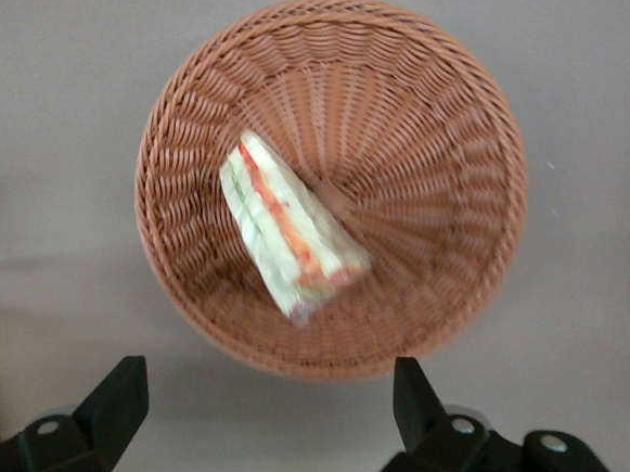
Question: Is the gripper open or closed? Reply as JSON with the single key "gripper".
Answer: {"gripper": "open"}

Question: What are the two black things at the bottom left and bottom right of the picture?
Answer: The gripper's fingers

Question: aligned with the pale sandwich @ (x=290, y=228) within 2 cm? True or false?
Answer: False.

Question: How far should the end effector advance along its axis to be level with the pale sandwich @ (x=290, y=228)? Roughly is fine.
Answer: 11 cm.

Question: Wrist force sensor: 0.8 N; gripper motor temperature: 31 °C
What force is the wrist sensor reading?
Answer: 0.8 N

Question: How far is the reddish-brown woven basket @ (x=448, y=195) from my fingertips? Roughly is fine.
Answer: 24 cm.

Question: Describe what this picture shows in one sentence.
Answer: Seen from above, a wrapped sandwich with pale bread and a red and green filling lies in a round, reddish-brown woven basket on a grey surface, with two black gripper fingers at the bottom edge.

